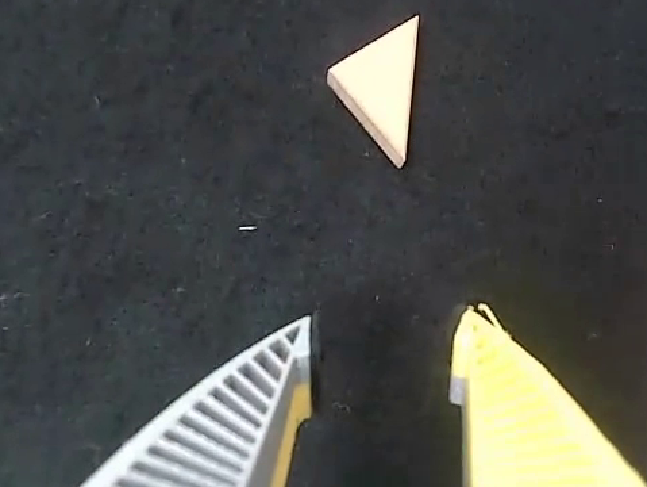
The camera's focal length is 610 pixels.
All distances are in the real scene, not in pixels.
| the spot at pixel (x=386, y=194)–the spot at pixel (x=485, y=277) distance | 1.5 inches |
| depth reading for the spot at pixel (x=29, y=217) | 6.6 inches |
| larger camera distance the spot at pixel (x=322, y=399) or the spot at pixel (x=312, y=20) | the spot at pixel (x=312, y=20) |
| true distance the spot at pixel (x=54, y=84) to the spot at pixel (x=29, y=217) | 1.5 inches |
